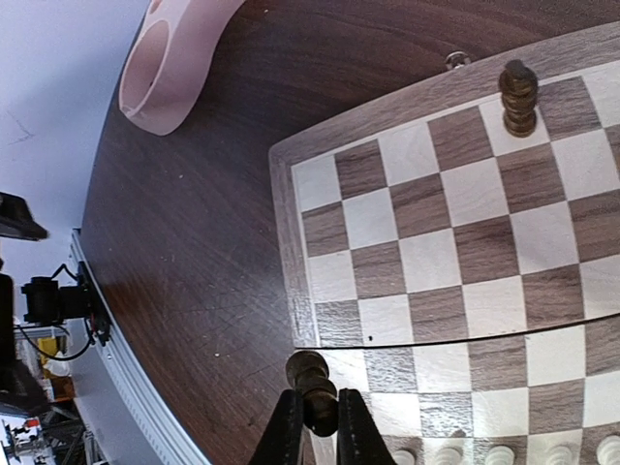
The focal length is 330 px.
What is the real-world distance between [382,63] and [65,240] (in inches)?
30.52

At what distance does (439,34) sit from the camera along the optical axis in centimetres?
18.4

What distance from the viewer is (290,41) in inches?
10.21

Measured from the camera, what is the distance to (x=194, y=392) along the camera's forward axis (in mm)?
327

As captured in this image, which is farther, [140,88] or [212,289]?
[140,88]

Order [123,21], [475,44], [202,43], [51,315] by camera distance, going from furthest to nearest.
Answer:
1. [123,21]
2. [51,315]
3. [202,43]
4. [475,44]

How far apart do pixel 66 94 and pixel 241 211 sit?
52.8cm

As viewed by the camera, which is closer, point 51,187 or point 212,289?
point 212,289

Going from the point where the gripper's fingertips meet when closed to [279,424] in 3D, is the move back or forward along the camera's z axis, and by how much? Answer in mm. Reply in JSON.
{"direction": "back", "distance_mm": 21}

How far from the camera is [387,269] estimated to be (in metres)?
0.177

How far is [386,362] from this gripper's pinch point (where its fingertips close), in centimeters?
9.4

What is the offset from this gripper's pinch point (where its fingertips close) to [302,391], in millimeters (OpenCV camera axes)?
(-5, -5, 0)

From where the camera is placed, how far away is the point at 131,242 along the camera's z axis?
0.419 metres

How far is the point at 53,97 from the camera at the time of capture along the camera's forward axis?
1.519ft

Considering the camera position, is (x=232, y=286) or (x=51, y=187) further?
(x=51, y=187)

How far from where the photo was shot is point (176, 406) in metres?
0.351

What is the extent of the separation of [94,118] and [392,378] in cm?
69.0

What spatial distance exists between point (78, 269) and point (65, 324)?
0.295 metres

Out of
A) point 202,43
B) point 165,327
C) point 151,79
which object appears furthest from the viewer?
point 151,79

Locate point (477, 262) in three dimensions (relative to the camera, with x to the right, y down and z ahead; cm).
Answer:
(8.0, 1.6, 14.9)

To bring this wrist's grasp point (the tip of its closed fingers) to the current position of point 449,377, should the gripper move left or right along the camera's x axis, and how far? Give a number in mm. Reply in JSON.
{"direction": "right", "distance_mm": 70}

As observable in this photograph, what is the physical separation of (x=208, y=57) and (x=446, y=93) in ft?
0.911

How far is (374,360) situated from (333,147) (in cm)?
13.1

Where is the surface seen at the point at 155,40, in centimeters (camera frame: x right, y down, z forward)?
(-21.3, -25.3, 35.3)

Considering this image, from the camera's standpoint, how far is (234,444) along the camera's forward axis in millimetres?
287

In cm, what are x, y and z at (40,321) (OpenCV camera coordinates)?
(-46.4, 15.4, 40.5)

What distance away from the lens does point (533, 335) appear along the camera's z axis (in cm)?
13.0
